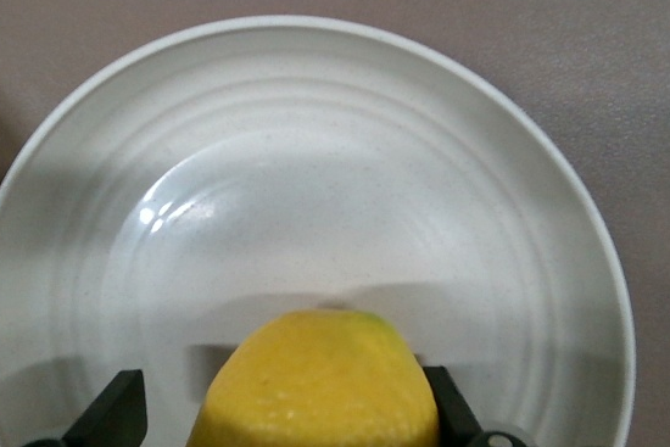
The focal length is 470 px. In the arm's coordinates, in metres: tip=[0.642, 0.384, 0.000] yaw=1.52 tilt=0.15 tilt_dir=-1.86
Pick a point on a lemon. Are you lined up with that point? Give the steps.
Lemon: pixel (319, 404)
Where the gripper would land: (285, 374)
Gap right in the picture ~ 0.019 m
Gap up in the picture ~ 0.018 m, after correcting for the viewing angle (in raw pixels, the point is below the landing spot)
Picture right, in the arm's axes = (cos(yaw), sin(yaw)) = (cos(1.52), sin(1.52)) = (0.051, 0.999)
Picture up, in the arm's axes = (-sin(yaw), cos(yaw)) = (-0.999, 0.051)
Move = gap right * picture right + gap up * picture up = 0.019 * (0.051, 0.999) + 0.018 * (-0.999, 0.051) = (-0.017, 0.020) m
Target = tip + move = (0.642, 0.384) + (-0.017, 0.020) = (0.625, 0.404) m
Length of the move = sqrt((-0.017)**2 + 0.020**2) = 0.026 m
Lined up (within 0.02 m)? 0.026 >= 0.02, so no
